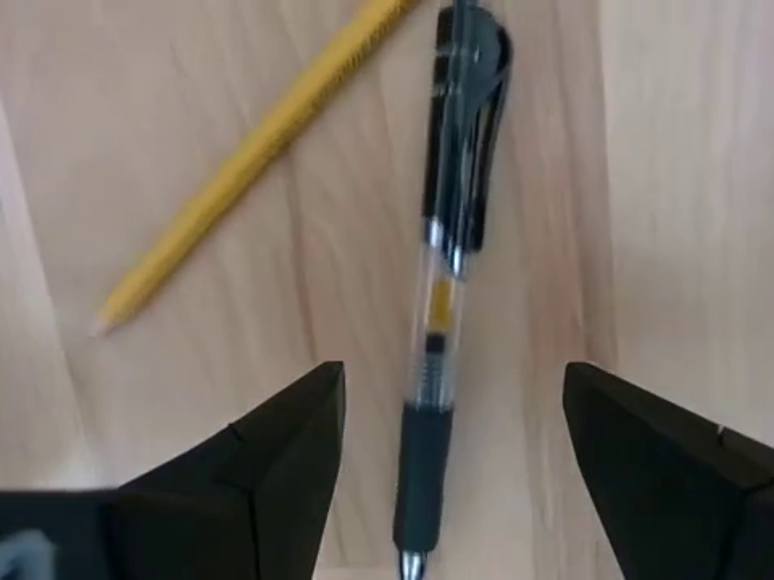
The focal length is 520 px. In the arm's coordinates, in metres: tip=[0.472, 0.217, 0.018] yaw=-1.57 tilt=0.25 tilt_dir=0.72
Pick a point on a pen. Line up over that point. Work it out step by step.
Pen: pixel (474, 47)
Going straight down, the gripper lands at: (457, 365)
Offset right in the picture ≈ 0.003 m
Offset up in the picture ≈ 0.068 m
Picture right, in the arm's axes = (cos(yaw), sin(yaw)) = (cos(-1.57), sin(-1.57)) = (0.001, -1.000)
Picture up, in the arm's axes = (-sin(yaw), cos(yaw)) = (1.000, 0.001)
Move = offset right · picture right + offset up · picture up = 0.003 · (0.001, -1.000) + 0.068 · (1.000, 0.001) = (0.068, -0.003) m
New position = tip + move = (0.472, 0.217) + (0.068, -0.003) = (0.540, 0.214) m
Length of the move = √(0.068² + (-0.003)²) = 0.068 m
Lined up before the move (within 0.02 m)? 0.068 ≥ 0.02, so no
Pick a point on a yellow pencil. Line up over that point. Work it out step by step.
Yellow pencil: pixel (231, 179)
Going straight down, the gripper lands at: (457, 365)
Offset right in the picture ≈ -0.052 m
Offset up in the picture ≈ 0.042 m
Picture right, in the arm's axes = (cos(yaw), sin(yaw)) = (cos(-1.57), sin(-1.57)) = (0.001, -1.000)
Picture up, in the arm's axes = (-sin(yaw), cos(yaw)) = (1.000, 0.001)
Move = offset right · picture right + offset up · picture up = -0.052 · (0.001, -1.000) + 0.042 · (1.000, 0.001) = (0.042, 0.052) m
New position = tip + move = (0.472, 0.217) + (0.042, 0.052) = (0.514, 0.269) m
Length of the move = √(0.042² + 0.052²) = 0.067 m
Lined up before the move (within 0.02 m)? 0.067 ≥ 0.02, so no
